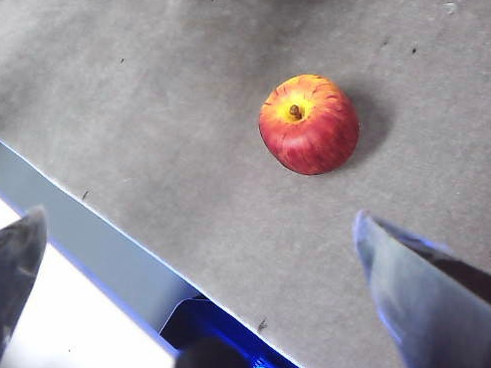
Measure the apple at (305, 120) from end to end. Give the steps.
Actual size: about 7.4 cm
Edges: (274, 89), (345, 160)
Size in pixels = sqrt((345 - 274)^2 + (160 - 89)^2) = 100 px
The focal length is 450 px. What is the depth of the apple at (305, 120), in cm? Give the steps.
Distance from the camera = focal length * actual size / size in pixels = 450 * 7.4 / 100 = 33.3 cm
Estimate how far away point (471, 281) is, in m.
0.09
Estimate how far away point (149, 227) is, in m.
0.41
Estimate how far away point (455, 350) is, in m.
0.09
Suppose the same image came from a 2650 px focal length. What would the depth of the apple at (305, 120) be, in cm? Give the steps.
Distance from the camera = focal length * actual size / size in pixels = 2650 * 7.4 / 100 = 196.1 cm
